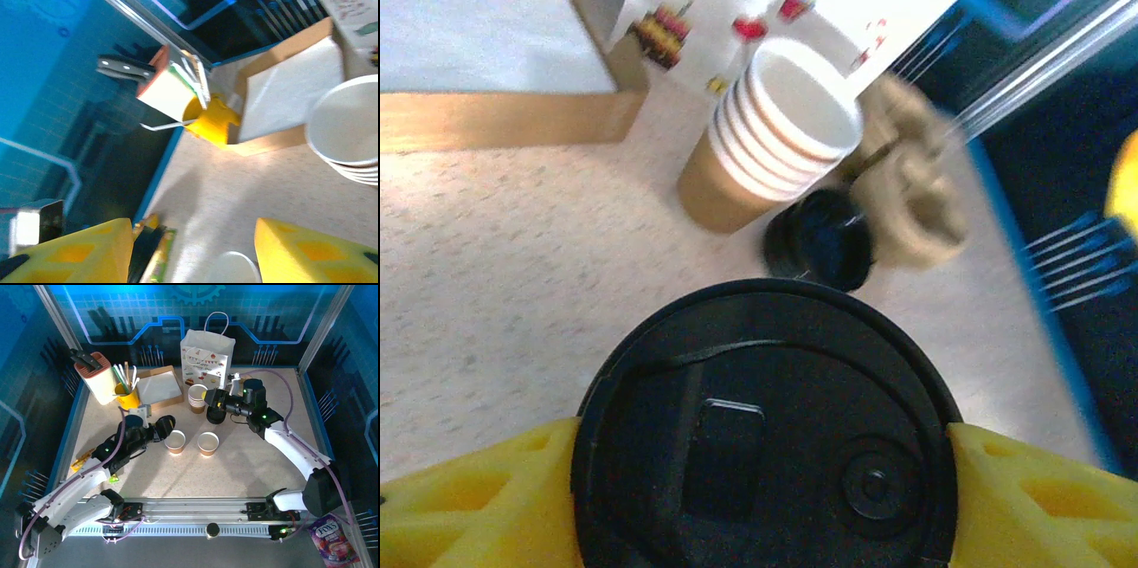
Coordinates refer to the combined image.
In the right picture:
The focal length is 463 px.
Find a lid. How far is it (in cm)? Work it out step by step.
Pixel: (759, 436)
Endpoints: (580, 424), (947, 424)
Apparent size = 947 - 580 = 367 px
Actual size ~ 7.0 cm
Distance = focal length * actual size / apparent size = 463 * 7.0 / 367 = 8.8 cm
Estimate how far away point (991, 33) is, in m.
0.68
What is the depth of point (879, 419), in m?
0.09
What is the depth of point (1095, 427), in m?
0.64
